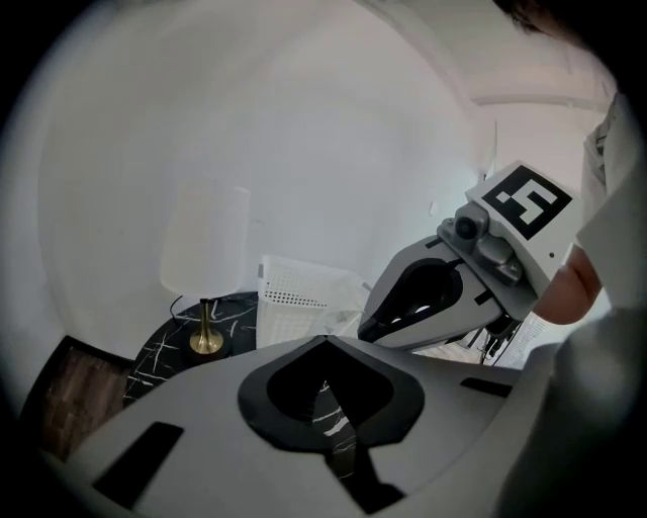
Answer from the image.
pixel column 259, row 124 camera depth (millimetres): 413
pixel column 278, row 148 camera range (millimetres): 474
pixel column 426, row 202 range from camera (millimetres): 886
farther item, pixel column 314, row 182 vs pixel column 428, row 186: pixel column 428, row 186
